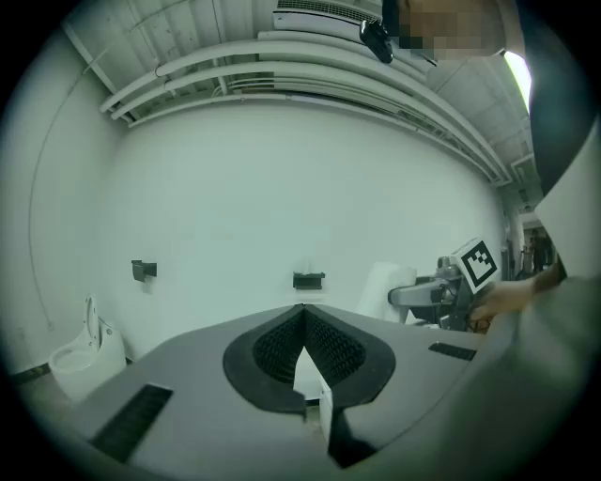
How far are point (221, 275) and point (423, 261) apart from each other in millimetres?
1588

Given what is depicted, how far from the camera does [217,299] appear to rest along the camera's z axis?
78.2cm

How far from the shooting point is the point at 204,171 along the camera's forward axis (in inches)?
33.67

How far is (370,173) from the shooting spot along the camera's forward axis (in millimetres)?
1029

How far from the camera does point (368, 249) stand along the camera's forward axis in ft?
3.10

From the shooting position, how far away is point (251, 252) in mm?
840

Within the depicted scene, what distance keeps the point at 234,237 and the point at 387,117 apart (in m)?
1.94

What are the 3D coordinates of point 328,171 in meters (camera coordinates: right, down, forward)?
(0.190, -0.497, 0.974)

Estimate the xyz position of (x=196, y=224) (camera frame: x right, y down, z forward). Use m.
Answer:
(-0.699, -0.093, 0.811)

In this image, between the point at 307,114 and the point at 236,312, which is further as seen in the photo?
the point at 307,114

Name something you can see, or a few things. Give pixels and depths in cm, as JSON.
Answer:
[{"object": "holder", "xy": [308, 278], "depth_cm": 84.6}]

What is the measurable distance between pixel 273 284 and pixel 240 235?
366 mm

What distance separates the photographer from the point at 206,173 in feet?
2.81

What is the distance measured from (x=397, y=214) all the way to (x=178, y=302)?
1.76 metres

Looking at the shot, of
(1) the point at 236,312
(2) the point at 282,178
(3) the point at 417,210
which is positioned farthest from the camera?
(3) the point at 417,210

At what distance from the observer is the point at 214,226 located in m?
0.83

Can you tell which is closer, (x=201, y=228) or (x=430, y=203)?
(x=201, y=228)

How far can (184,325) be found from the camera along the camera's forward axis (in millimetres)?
722
